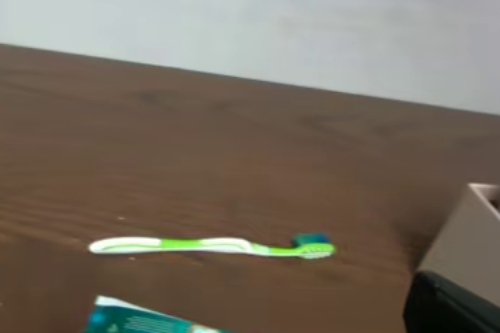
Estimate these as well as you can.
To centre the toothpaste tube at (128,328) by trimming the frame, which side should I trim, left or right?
right
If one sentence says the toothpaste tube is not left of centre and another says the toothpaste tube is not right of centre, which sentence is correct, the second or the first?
the second
